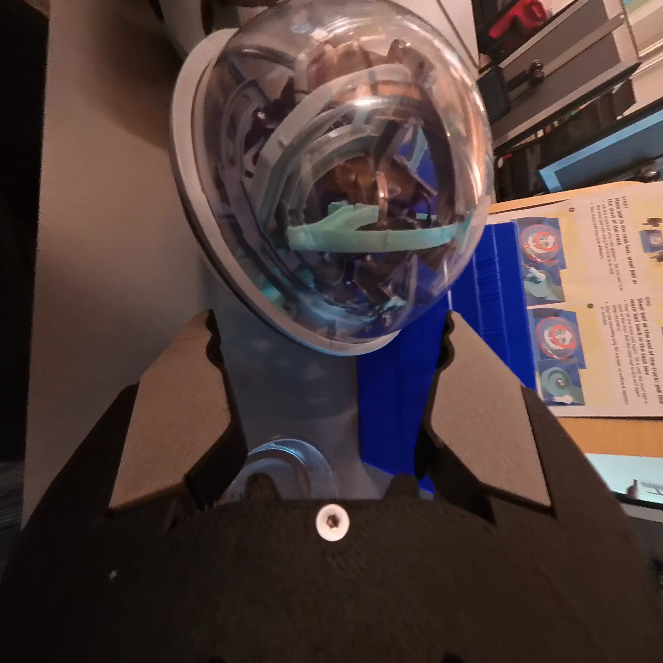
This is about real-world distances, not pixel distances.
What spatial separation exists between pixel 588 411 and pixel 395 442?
0.287 m

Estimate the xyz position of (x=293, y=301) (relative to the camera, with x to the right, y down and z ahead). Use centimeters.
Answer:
(-1.5, -1.2, 11.1)

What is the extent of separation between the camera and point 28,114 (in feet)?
0.863

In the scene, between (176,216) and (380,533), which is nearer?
(380,533)

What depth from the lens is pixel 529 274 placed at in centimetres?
37.9

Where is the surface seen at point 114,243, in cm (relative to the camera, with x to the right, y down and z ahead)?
(-12.0, -4.9, 15.4)

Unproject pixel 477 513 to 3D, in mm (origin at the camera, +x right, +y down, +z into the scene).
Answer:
(32, 40, 62)

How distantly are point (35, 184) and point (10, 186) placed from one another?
0.020 metres

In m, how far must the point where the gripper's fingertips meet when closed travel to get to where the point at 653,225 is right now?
0.454

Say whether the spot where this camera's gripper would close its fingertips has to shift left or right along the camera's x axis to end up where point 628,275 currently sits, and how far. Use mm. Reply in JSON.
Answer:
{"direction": "right", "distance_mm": 368}

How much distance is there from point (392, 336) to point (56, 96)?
0.226 metres

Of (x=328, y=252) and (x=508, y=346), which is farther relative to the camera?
(x=508, y=346)

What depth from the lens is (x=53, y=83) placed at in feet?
0.476

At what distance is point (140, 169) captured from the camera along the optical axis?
16.7cm

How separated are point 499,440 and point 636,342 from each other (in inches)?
16.45

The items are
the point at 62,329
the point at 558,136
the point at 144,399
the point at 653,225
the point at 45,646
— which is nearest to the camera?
the point at 45,646

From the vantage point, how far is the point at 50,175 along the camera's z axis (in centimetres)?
14.0

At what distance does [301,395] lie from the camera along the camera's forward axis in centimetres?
22.6

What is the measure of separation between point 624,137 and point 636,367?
50.5 centimetres

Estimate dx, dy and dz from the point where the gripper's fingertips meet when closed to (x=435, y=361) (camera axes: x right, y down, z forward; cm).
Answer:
(7.5, 3.6, 4.8)

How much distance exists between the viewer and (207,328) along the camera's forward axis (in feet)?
0.367

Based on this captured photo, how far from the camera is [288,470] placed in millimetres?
207

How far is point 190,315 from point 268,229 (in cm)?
10.6

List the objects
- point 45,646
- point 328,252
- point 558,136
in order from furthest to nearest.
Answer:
point 558,136 → point 328,252 → point 45,646

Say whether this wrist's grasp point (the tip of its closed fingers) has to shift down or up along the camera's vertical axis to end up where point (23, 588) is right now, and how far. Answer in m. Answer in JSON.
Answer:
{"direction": "down", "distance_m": 0.056}

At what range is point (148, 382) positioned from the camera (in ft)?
0.277

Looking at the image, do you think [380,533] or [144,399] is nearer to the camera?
[380,533]
